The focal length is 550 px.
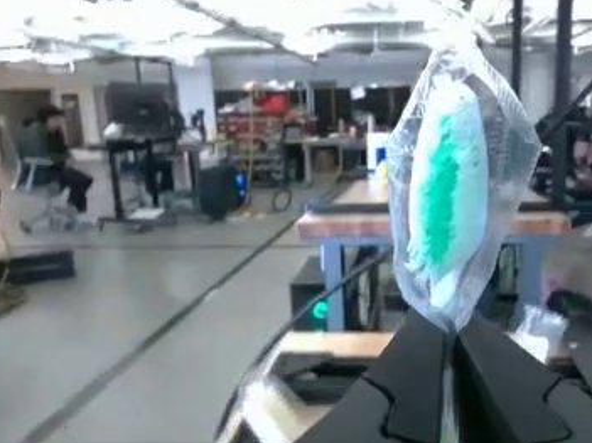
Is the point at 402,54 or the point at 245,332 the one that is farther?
the point at 402,54

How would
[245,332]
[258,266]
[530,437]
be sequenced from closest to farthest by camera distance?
[530,437]
[245,332]
[258,266]

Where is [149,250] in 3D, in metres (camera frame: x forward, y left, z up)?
(4.689, 1.158, -0.239)

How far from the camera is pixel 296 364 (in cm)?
58.9

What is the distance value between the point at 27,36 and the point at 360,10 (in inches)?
103.33

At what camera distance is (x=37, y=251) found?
13.422 ft

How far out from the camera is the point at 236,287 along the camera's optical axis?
3.62m

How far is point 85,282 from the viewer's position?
4.04 metres

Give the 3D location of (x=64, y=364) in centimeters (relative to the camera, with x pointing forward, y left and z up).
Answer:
(275.2, 106.8, -68.0)

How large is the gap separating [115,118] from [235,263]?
1525 millimetres

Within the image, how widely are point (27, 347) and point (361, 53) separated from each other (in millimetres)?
3280

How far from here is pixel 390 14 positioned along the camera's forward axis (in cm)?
449.0

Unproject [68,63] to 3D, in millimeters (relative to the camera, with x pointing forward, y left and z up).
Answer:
(4841, 1797, 1272)

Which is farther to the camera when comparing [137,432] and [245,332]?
[245,332]

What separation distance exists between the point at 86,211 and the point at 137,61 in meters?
1.39

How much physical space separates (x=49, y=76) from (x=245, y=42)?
160.4 cm

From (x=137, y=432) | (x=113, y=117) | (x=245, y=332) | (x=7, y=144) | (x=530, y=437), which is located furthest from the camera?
(x=7, y=144)

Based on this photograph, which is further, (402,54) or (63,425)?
(402,54)

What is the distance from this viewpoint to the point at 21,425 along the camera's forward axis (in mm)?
2267

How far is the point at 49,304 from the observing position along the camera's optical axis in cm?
362.0

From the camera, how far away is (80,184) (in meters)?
4.87

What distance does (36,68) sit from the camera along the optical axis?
4.88m

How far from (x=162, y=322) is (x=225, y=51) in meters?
2.52
